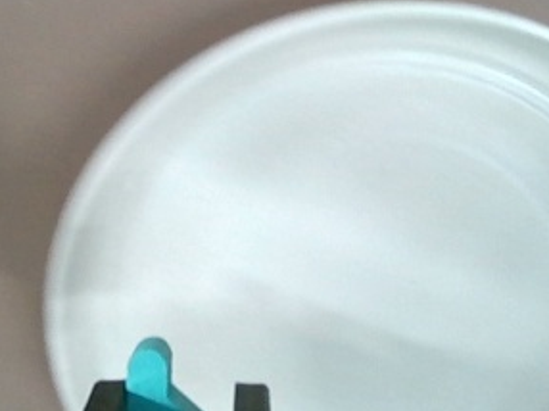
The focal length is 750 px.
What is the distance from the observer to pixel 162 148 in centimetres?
20.9

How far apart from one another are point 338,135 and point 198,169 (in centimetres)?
4.2

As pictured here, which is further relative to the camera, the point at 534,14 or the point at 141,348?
the point at 534,14

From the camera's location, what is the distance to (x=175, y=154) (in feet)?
0.699

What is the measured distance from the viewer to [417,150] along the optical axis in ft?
0.718

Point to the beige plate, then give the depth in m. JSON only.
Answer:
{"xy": [478, 273], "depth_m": 0.234}

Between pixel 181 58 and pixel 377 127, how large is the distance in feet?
0.198

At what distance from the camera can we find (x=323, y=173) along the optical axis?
0.221 m

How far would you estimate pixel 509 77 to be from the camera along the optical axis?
0.204 meters

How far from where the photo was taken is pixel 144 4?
0.683ft

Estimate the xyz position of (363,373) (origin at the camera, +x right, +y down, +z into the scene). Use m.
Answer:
(0.029, 0.055, 0.248)

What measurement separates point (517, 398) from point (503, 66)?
0.368 ft

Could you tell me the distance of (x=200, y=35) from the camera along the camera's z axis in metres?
0.212

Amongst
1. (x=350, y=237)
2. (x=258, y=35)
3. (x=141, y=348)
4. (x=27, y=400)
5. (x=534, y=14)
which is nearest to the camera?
(x=141, y=348)

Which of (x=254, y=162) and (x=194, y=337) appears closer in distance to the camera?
(x=254, y=162)

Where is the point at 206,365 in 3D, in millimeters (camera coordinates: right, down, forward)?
(-23, 52, 246)

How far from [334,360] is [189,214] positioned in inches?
2.73

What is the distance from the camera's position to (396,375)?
248 mm
